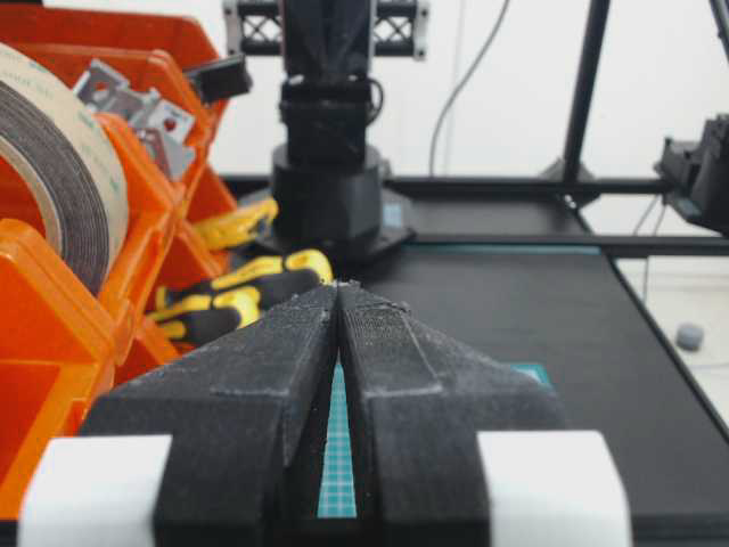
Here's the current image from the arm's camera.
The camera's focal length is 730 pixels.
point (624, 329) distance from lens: 698 mm
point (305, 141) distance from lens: 789 mm
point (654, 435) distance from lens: 568 mm
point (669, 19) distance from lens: 1962 mm
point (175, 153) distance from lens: 338 mm
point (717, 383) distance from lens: 2040 mm
